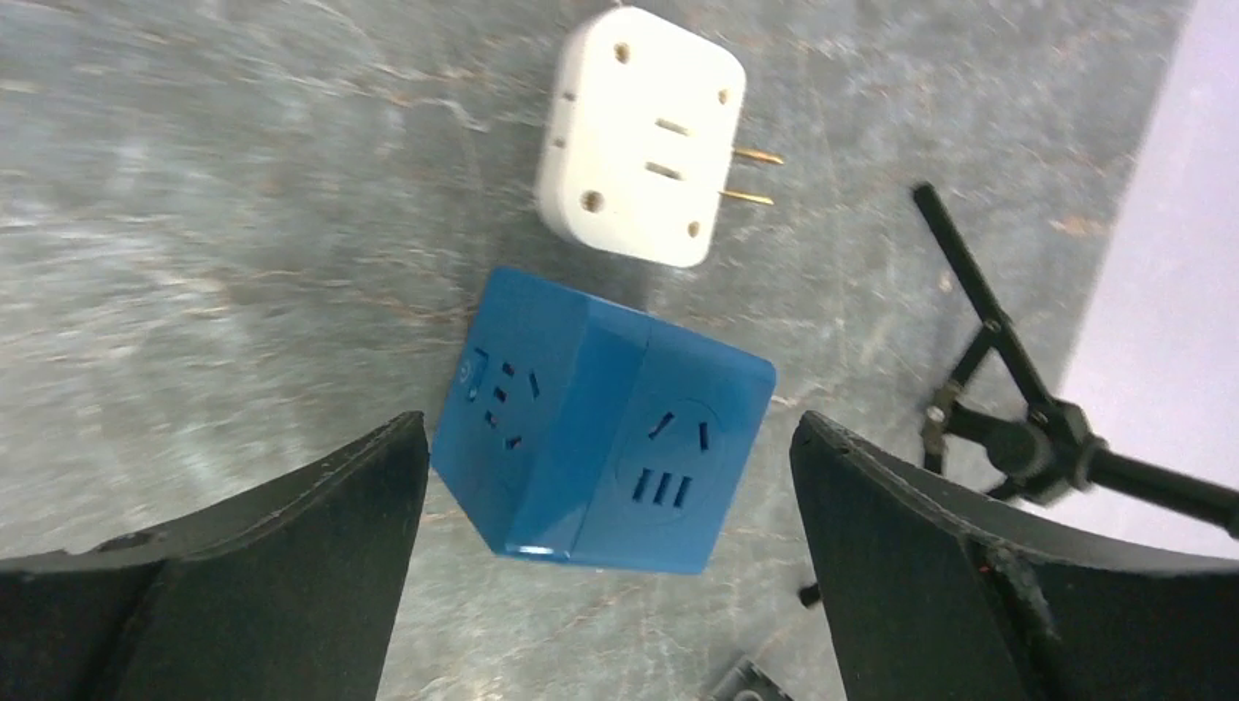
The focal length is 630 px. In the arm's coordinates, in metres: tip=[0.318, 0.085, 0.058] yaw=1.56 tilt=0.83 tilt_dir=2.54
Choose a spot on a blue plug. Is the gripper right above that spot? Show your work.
Blue plug: pixel (604, 409)
Spot straight below the gripper: (609, 423)
Offset right in the picture ≈ -0.009 m
Offset up in the picture ≈ 0.009 m
Picture right, in the arm's axes = (cos(yaw), sin(yaw)) = (cos(1.56), sin(1.56)) = (0.011, 1.000)
Picture up, in the arm's axes = (-sin(yaw), cos(yaw)) = (-1.000, 0.011)
Move = offset right × picture right + offset up × picture up = -0.009 × (0.011, 1.000) + 0.009 × (-1.000, 0.011) = (-0.009, -0.009) m
New position = tip + move = (0.318, 0.085) + (-0.009, -0.009) = (0.309, 0.076) m
Distance to move = √((-0.009)² + (-0.009)²) = 0.013 m
Lined up (within 0.02 m)? 0.013 < 0.02, so yes
